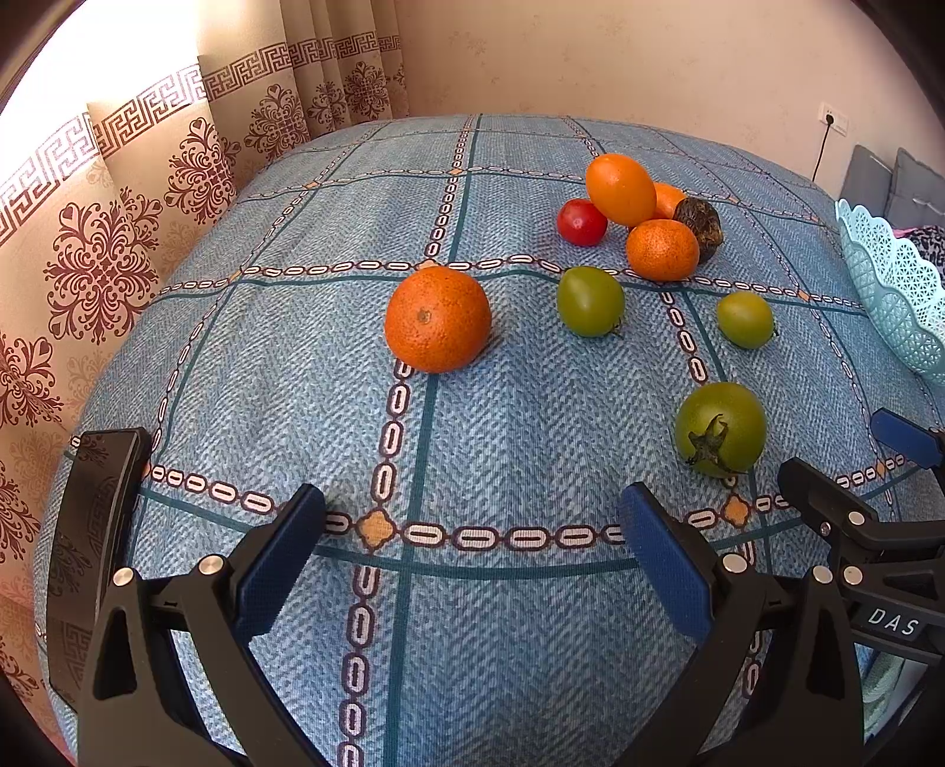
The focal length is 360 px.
Q1. In the wrist camera image, does the smooth orange fruit at (437, 320) need to be moved right or left to be at the red tomato at (582, 225)?
A1. right

Q2. To get to the smooth orange fruit at (437, 320) in this view, which way must the dark wrinkled fruit at (694, 211) slide, left or right?
A2. left

Q3. From the camera's viewpoint, does the red tomato at (582, 225) sit closer or farther than the smooth orange fruit at (437, 320)?
A3. farther

Q4. Hey, quick question: would the smooth orange fruit at (437, 320) be narrow enough for the gripper if the fingers open to 5 centimetres? Return a boolean.
A4. true

